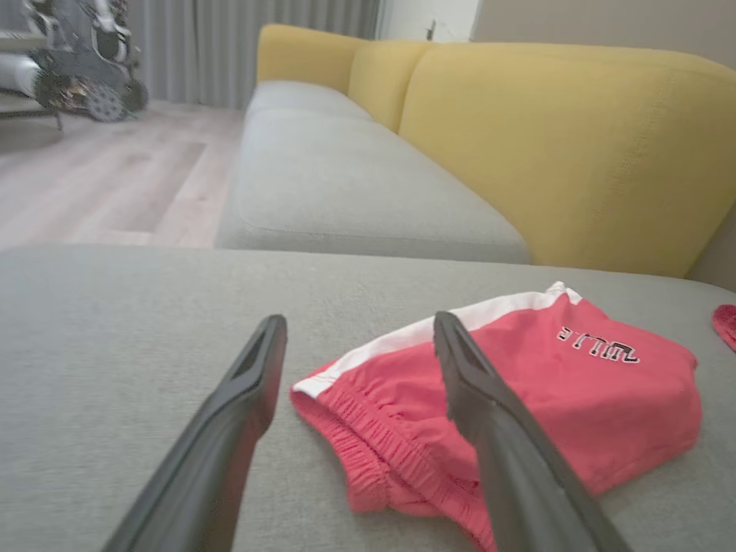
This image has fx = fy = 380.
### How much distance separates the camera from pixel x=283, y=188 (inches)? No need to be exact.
26 in

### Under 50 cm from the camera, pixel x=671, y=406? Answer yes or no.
yes

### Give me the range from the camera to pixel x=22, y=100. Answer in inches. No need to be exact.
91 in

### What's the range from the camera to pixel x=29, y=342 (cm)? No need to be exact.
25 cm

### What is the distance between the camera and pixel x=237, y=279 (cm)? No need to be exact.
36 cm

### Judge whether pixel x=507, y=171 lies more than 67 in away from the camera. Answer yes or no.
no

